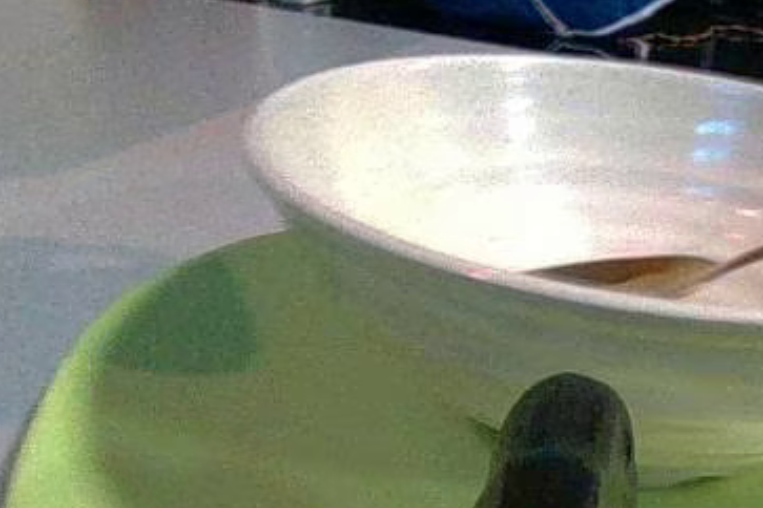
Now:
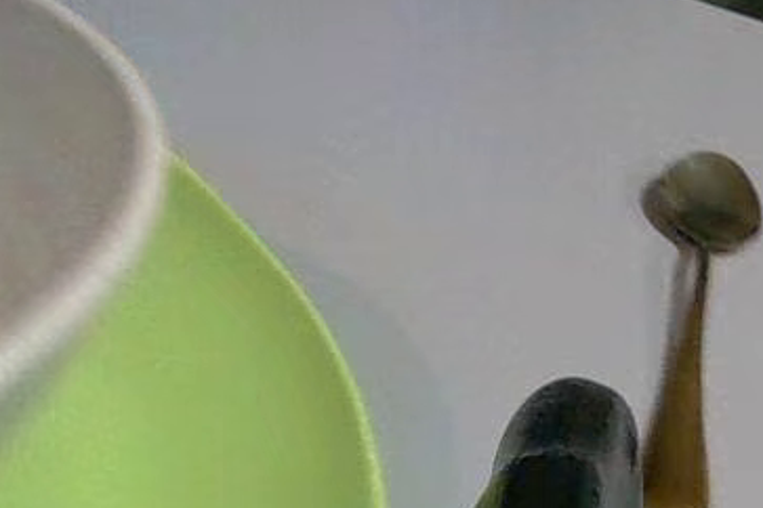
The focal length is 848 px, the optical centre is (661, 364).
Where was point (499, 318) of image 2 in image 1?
out of view
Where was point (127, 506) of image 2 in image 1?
out of view
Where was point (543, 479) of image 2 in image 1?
on the gripper
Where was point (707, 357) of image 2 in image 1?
out of view
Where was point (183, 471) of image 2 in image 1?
out of view
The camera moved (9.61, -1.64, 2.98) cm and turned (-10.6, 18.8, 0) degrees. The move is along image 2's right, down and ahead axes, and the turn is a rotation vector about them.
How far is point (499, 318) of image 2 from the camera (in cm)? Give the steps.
Match in image 1: out of view, so can't triangulate
Estimated depth ≈ 22.1 cm
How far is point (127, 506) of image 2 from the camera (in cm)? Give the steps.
Match in image 1: out of view, so can't triangulate
Estimated depth ≈ 13.7 cm
